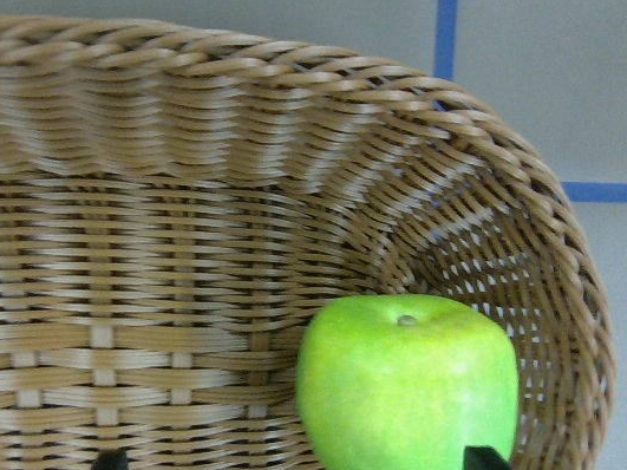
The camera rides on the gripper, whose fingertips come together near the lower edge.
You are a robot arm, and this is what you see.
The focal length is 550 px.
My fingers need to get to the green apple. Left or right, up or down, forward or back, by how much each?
Looks like 0.040 meters right, 0.018 meters up and 0.023 meters forward.
